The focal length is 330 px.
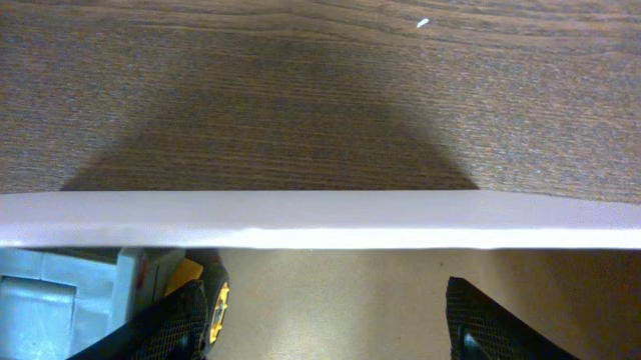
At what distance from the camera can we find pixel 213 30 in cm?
13.9

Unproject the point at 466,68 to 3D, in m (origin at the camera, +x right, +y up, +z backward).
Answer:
(0.065, 0.048, -0.141)

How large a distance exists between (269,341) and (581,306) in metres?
0.140

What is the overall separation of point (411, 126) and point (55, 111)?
15.3cm

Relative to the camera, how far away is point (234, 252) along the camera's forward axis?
138 millimetres

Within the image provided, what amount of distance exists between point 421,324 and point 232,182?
10.3 cm

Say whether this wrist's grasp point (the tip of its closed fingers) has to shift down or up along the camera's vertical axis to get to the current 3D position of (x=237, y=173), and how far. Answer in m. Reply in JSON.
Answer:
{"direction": "up", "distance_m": 0.037}

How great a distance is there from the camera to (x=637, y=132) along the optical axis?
5.65 inches

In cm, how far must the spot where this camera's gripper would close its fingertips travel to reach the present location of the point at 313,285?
4.7

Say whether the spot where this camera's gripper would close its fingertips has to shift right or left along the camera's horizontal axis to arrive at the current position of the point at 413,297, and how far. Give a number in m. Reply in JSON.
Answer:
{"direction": "right", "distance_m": 0.042}

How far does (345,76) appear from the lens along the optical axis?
0.460 feet

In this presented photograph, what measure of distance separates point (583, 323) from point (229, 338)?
0.157 m

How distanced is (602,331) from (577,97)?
4.15 inches

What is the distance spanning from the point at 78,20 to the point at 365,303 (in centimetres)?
17.4

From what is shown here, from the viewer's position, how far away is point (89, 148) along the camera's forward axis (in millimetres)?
138

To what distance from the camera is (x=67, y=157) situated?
13.8 cm

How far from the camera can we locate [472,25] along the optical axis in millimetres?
141

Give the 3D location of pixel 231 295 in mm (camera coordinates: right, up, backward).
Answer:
(-37, -50, -139)

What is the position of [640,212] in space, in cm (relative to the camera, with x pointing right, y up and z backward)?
(13.8, -1.4, -13.8)

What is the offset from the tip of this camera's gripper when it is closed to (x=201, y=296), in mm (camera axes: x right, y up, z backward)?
(-35, -1, -5)

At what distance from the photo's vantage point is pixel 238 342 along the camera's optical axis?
0.139 m

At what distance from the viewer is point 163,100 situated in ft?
0.455
